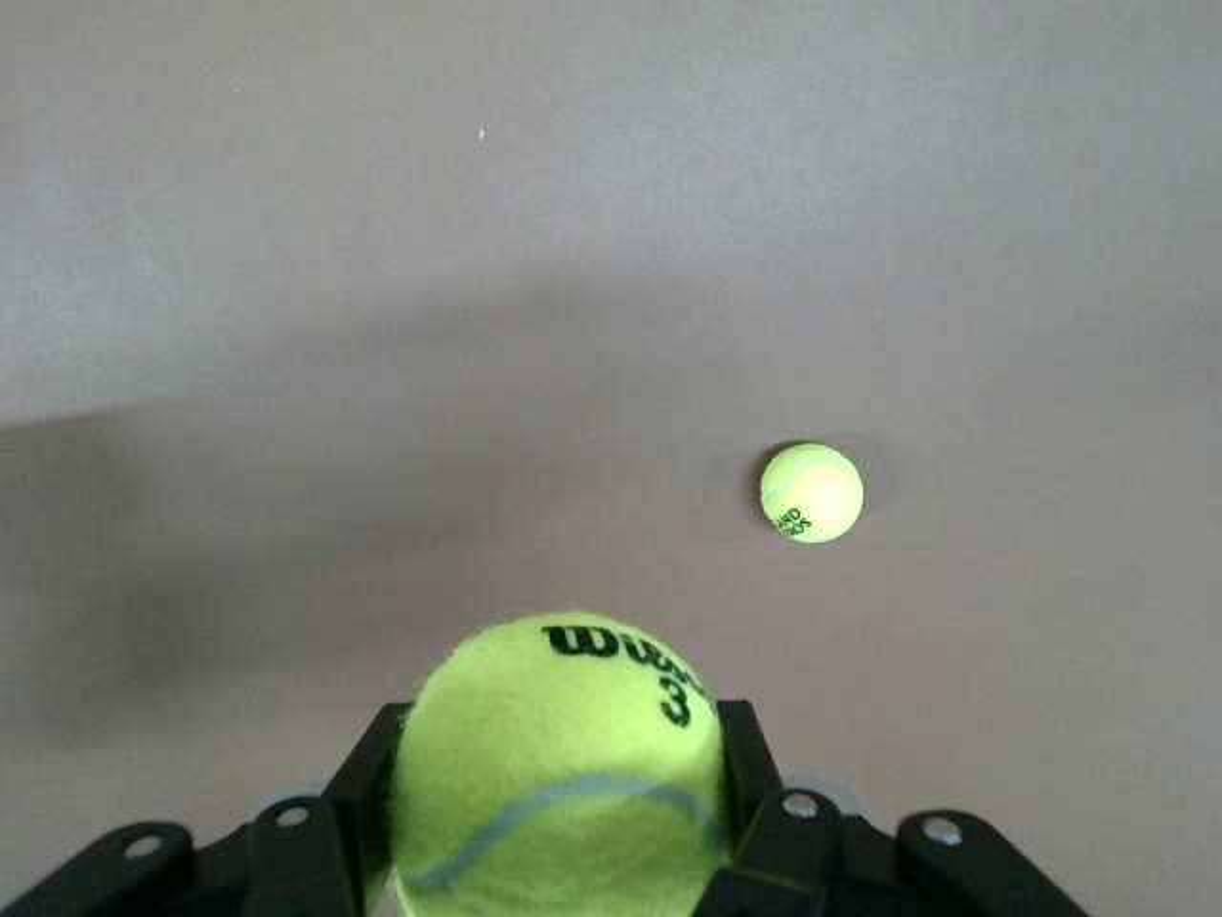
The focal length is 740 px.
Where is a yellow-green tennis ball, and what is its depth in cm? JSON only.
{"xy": [558, 782], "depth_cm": 11.0}
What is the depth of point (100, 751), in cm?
60.2
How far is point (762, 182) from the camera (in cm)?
47.4
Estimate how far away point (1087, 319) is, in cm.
50.1
